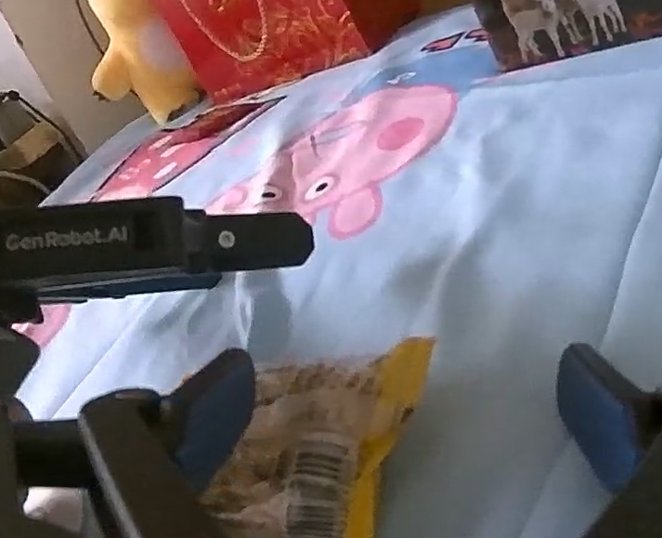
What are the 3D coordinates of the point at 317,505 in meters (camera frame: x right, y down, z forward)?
(-0.004, 0.053, 0.149)

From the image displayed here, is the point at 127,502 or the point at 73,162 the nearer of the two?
the point at 127,502

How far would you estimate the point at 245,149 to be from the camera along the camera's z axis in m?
0.474

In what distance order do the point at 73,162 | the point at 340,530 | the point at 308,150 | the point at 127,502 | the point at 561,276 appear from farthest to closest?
the point at 73,162 > the point at 308,150 > the point at 561,276 > the point at 340,530 > the point at 127,502

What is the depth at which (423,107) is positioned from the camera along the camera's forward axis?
1.190 ft

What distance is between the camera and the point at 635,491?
0.219 feet

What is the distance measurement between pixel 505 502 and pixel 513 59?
263mm

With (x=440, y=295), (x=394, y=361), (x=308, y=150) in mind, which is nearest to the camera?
(x=394, y=361)

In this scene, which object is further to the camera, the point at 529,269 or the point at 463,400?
the point at 529,269

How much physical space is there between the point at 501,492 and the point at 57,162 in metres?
0.849

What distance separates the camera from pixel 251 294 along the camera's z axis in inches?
10.91

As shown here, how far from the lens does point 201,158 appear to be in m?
0.515

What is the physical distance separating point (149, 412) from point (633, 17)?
292 mm

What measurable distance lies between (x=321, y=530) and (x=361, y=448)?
21mm

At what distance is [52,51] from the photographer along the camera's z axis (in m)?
0.852

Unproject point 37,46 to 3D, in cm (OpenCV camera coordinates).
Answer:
(-40.1, -28.6, 83.8)

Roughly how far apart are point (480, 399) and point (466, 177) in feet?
0.399

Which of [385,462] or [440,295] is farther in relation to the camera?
[440,295]

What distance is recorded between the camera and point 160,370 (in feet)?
0.902

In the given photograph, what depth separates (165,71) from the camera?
0.701 meters

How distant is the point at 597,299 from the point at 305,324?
105 millimetres

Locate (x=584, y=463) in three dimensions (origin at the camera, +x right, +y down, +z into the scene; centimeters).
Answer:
(5.4, 4.3, 14.0)

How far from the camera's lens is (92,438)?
0.268 ft
